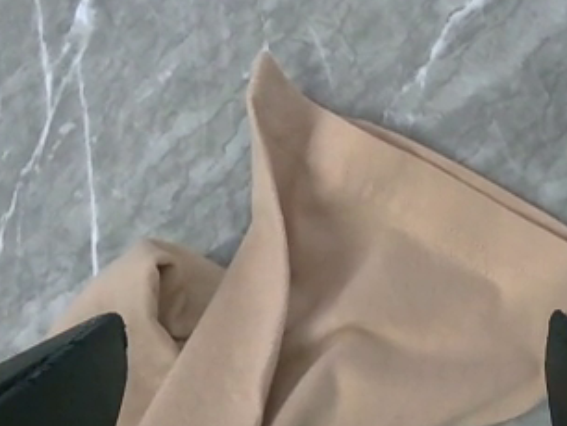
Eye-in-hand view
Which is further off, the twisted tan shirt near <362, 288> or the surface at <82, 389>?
It would be the twisted tan shirt near <362, 288>.

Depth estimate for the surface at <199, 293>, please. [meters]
About 0.272 m from the camera.

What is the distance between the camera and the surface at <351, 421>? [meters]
I'd say 0.226 m.

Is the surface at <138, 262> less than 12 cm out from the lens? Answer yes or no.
no

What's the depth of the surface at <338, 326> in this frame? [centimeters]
It's about 24.0 cm away.

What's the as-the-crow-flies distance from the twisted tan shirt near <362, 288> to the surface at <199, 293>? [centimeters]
I get 6.3 cm.

